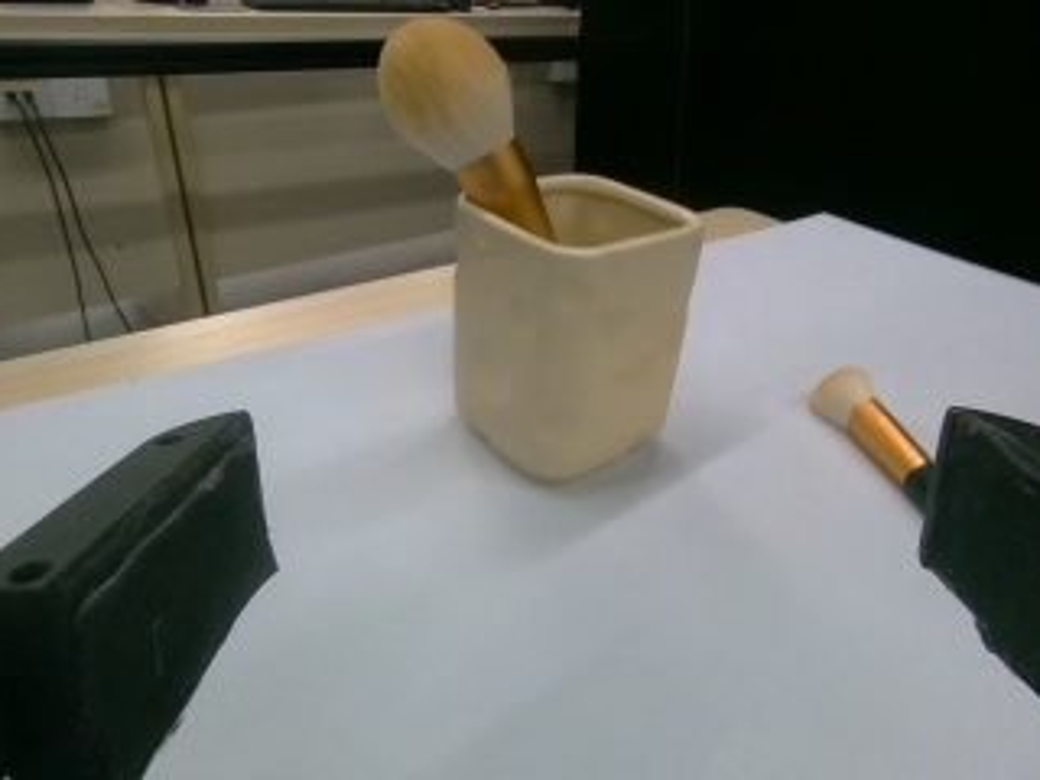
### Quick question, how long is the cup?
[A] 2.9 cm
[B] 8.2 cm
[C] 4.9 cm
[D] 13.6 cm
[D]

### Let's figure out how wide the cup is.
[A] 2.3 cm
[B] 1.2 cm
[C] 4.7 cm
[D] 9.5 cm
[D]

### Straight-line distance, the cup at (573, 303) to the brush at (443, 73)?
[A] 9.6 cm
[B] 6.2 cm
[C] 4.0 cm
[A]

